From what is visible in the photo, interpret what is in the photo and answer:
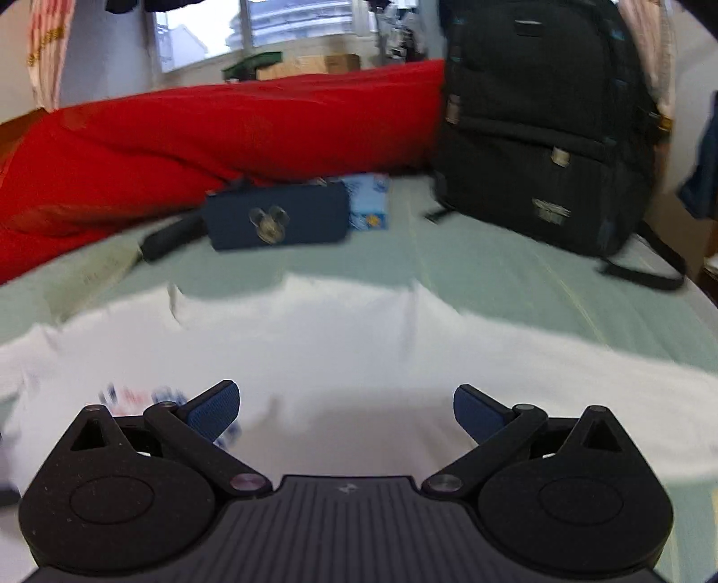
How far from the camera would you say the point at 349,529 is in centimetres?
4.4

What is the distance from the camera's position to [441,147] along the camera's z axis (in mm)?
452

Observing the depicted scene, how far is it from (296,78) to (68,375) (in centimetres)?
71.3

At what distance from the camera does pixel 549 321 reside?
10.15 inches

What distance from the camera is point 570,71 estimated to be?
26.0cm

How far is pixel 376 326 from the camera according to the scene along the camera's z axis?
257 mm

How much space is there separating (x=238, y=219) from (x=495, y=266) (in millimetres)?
321

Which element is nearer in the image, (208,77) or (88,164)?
(88,164)

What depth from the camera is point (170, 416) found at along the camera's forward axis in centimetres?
7.9

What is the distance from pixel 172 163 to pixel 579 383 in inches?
26.94

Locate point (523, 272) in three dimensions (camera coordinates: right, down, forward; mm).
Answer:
(190, -37, 323)

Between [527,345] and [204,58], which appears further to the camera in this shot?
[204,58]

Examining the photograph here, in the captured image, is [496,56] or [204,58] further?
[204,58]

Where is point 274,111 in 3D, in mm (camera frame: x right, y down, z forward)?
(-123, -331, 485)

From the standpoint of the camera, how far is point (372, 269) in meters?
0.350

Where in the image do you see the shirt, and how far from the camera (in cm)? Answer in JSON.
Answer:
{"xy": [359, 341], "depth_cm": 24.7}

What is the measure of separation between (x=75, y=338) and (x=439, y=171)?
21.62 inches

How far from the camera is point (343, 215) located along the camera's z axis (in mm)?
398
